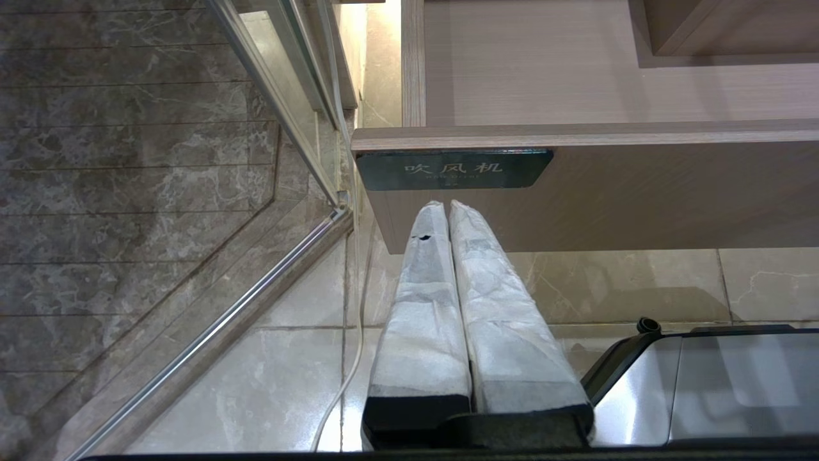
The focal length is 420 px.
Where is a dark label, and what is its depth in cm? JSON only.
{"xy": [454, 169], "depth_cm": 22.0}
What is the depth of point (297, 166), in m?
0.631
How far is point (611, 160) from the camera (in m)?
0.217
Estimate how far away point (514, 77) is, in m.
0.417
